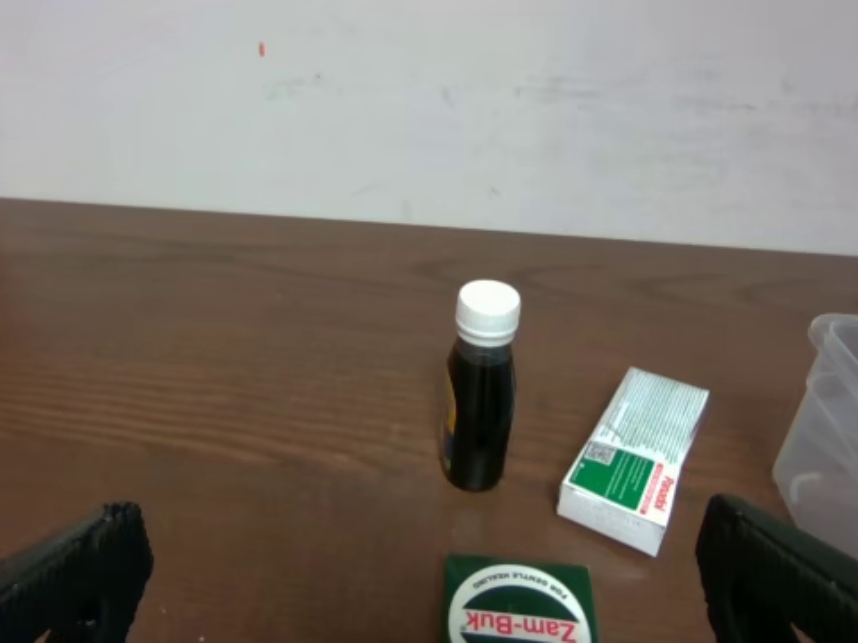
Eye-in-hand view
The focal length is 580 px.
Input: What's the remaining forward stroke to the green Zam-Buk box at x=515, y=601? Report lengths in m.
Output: Something like 0.091 metres.
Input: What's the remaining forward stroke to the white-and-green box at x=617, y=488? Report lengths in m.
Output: Something like 0.149 metres.
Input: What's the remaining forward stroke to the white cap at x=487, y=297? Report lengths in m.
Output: Something like 0.176 metres.
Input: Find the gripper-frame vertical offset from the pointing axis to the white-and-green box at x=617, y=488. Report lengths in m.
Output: In the tool frame, the vertical correction needed to align with the white-and-green box at x=617, y=488 is 0.126 metres down.
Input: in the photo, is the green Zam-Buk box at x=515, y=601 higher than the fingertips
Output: No.
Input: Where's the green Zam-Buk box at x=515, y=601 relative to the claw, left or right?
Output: The answer is right.
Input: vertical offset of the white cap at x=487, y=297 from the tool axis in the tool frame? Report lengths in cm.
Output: The gripper's vertical error to the white cap at x=487, y=297, expressed in its own frame, is 3.5 centimetres down.
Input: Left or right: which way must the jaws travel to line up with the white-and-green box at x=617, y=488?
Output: I'm going with right.
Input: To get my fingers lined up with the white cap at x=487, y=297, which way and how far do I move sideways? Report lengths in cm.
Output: Roughly 3.6 centimetres right for the white cap at x=487, y=297.
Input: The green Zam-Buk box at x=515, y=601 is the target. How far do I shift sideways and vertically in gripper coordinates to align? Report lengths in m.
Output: Aligning the claw with the green Zam-Buk box at x=515, y=601 in the tool frame takes 0.044 metres right and 0.133 metres down.
